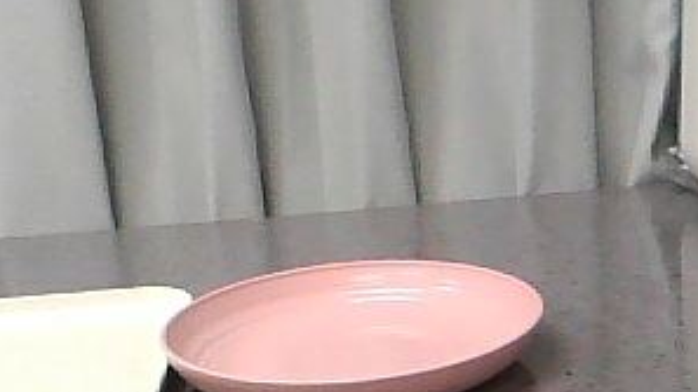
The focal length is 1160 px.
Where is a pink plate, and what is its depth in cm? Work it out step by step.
Position in the image: (374, 334)
Edge pixels: (165, 338), (527, 338)
Span in the image = 527 − 165 = 362 px
True span ≈ 18.9 cm
Depth = focal length × true span ÷ span in the image = 1160 × 18.9 ÷ 362 = 60.6 cm
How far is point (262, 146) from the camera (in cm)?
97.9
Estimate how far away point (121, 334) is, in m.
0.666
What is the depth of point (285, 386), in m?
0.512
